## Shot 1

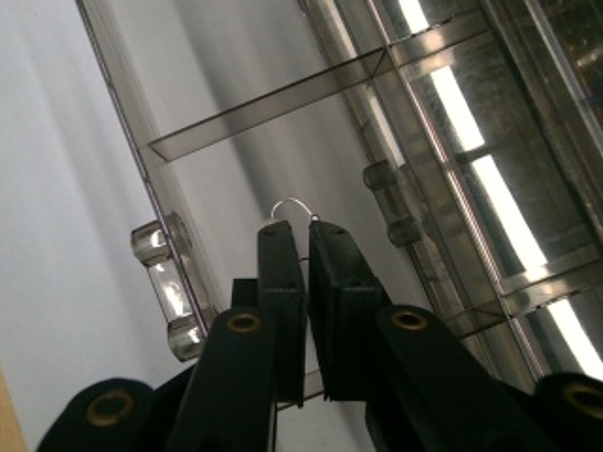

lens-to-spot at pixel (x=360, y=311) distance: 7.5cm
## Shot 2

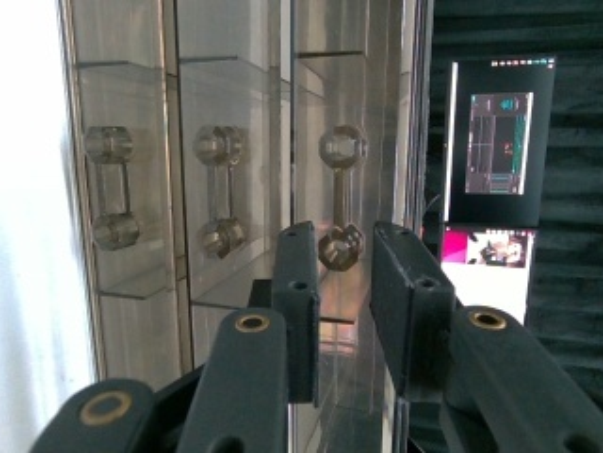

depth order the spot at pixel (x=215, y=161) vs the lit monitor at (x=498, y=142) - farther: the lit monitor at (x=498, y=142)
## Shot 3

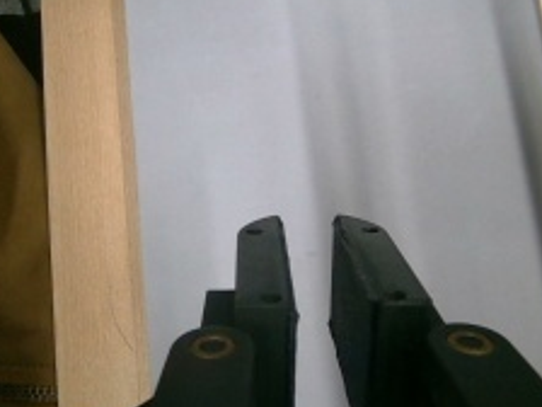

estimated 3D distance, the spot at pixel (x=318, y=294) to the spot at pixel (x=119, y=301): 7.4cm
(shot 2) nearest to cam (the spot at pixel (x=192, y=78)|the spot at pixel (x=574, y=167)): the spot at pixel (x=192, y=78)
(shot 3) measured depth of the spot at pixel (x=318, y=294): 17.4cm
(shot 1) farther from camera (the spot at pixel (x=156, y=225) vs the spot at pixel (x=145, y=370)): the spot at pixel (x=145, y=370)
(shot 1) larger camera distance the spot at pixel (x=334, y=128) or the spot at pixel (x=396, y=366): the spot at pixel (x=334, y=128)
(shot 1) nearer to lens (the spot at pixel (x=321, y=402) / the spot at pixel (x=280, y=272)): the spot at pixel (x=280, y=272)
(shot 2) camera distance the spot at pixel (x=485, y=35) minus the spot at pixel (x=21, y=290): 153.7cm
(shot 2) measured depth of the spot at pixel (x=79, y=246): 13.4cm
